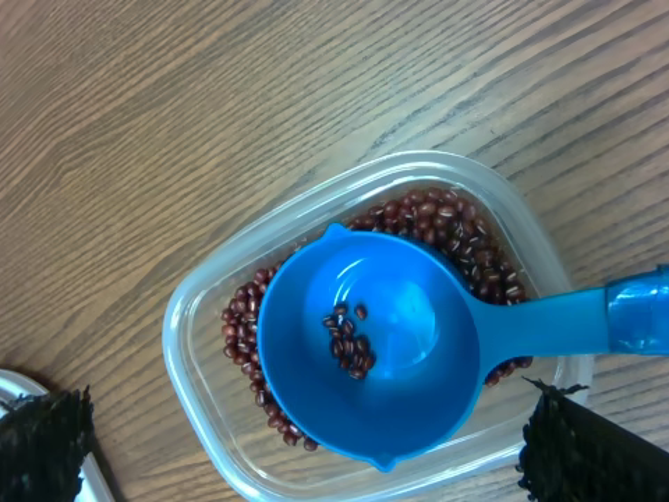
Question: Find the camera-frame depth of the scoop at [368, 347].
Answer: 0.214 metres

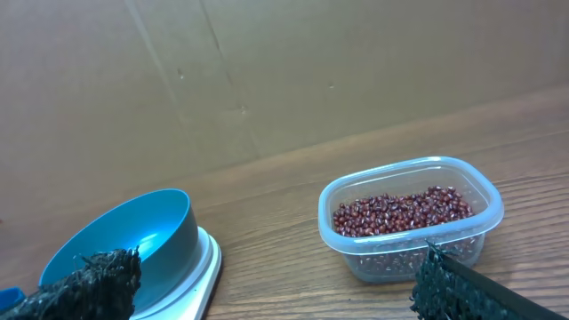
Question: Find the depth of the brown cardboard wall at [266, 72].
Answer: 0.577 metres

